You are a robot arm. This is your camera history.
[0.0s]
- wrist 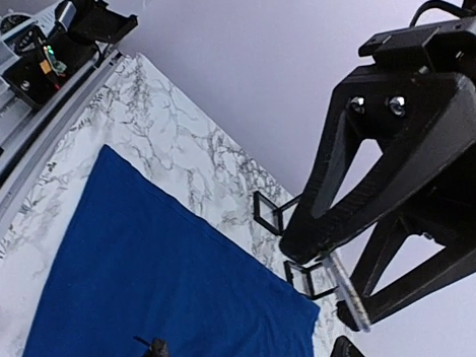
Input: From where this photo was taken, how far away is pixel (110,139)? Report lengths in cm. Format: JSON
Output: {"result_cm": 43.9}
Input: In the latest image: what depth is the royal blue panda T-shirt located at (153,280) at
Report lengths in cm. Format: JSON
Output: {"result_cm": 37.6}
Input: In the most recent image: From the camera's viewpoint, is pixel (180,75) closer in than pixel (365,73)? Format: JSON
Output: {"result": false}
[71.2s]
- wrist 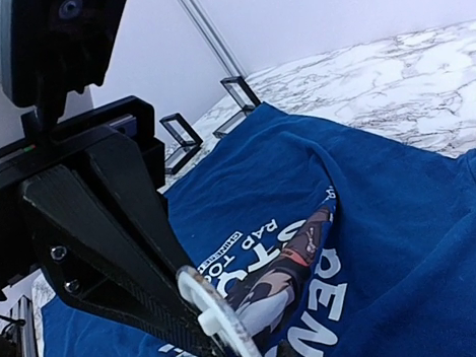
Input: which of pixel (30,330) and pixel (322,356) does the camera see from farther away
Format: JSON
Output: {"result": "pixel (30,330)"}
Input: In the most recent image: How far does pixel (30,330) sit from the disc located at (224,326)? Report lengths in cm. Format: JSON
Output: {"result_cm": 54.5}
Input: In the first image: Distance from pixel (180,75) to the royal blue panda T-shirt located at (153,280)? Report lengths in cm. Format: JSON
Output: {"result_cm": 43.5}
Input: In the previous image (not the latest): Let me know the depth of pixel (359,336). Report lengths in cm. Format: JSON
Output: {"result_cm": 70.9}
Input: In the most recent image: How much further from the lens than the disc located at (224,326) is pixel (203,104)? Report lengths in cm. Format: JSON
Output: {"result_cm": 75.1}
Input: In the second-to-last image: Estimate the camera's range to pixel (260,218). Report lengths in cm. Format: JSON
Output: {"result_cm": 63.1}
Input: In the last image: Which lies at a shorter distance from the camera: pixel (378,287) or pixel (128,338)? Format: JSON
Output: {"result": "pixel (378,287)"}
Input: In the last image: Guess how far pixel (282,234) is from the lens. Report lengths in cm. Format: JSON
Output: {"result_cm": 28.4}
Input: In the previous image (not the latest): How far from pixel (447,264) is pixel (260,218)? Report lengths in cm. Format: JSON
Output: {"result_cm": 52.0}
